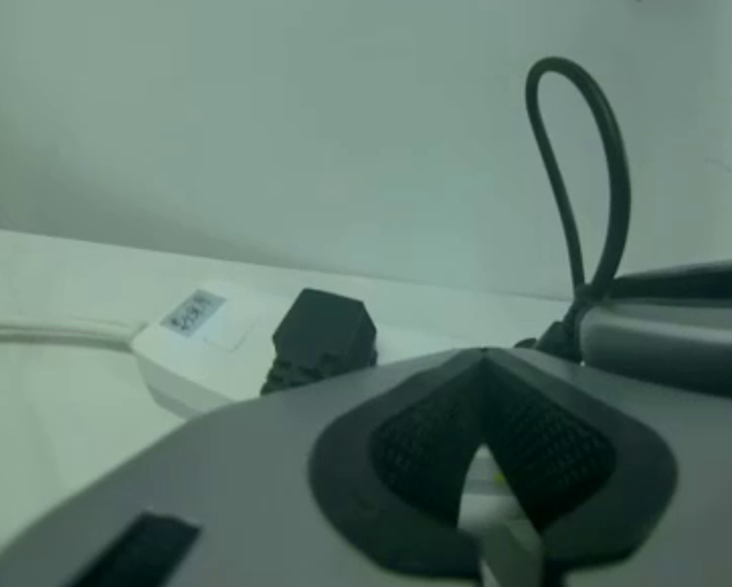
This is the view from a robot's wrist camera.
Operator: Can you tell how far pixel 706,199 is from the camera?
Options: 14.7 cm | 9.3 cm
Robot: 14.7 cm
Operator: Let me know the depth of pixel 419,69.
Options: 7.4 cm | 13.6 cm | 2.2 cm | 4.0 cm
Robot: 13.6 cm
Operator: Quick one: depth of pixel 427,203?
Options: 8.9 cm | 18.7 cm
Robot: 18.7 cm
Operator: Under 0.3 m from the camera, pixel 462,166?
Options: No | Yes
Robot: Yes
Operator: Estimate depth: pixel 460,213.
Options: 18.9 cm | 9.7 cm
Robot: 18.9 cm
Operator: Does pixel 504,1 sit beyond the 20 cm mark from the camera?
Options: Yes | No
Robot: No
